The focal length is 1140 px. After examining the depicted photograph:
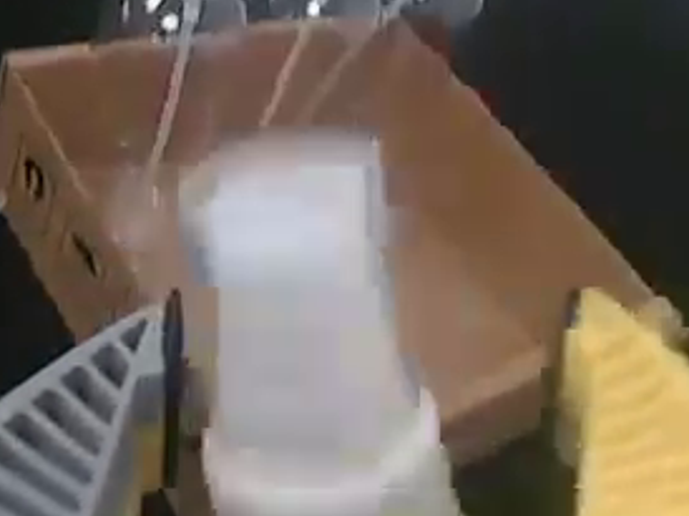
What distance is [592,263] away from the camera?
1.258 feet

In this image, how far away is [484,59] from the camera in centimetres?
54.2

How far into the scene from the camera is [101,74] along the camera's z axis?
0.341m

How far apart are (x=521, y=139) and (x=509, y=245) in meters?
0.115

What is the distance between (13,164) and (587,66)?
1.049 feet

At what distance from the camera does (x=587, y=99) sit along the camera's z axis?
548mm

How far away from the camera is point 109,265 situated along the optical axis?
320mm

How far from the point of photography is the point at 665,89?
22.76 inches

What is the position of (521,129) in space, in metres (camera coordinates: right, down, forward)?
(0.080, -0.058, 0.514)

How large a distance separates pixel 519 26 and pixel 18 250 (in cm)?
30.9

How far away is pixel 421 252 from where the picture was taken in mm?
424

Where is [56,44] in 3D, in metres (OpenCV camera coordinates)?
(-0.110, -0.081, 0.427)

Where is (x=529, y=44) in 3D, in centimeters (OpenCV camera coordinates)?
(9.2, -10.6, 56.4)

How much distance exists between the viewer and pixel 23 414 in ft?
0.346

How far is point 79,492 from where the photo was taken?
9.9 centimetres
